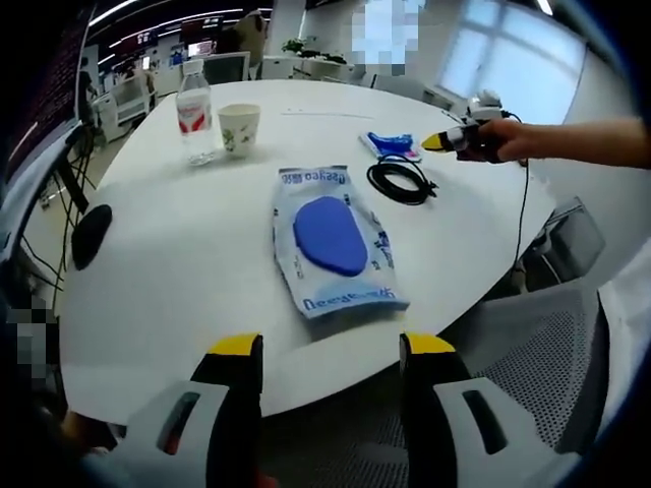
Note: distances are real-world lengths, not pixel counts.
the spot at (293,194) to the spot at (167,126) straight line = 18.4 inches
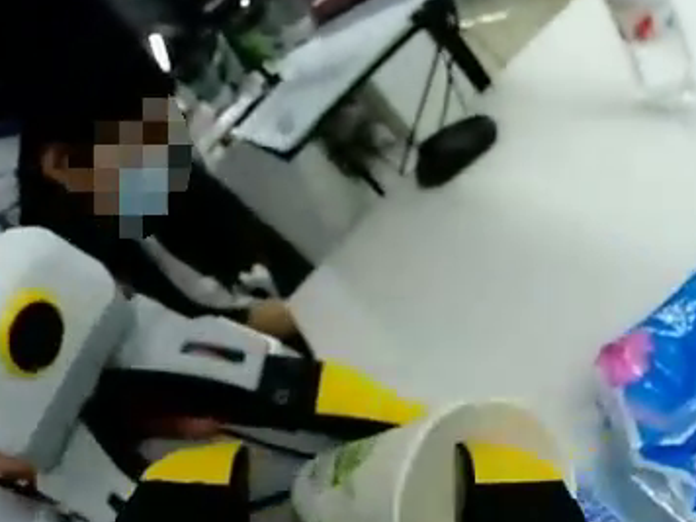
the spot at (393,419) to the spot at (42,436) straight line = 4.6 inches
